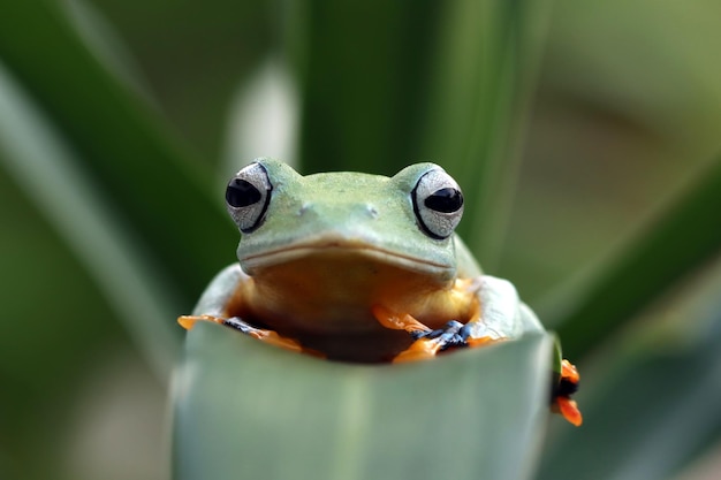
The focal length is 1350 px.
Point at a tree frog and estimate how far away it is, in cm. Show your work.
Pixel: (362, 268)
Opposite edges: (241, 237), (576, 372)
Apparent span = √((576 − 241)² + (372 − 237)²) = 361 px
True span ≈ 3.5 cm
Depth = focal length × true span ÷ apparent span = 1350 × 3.5 ÷ 361 = 13.1 cm
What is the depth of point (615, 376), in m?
0.169
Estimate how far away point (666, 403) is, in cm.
16.5
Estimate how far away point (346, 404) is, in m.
0.085
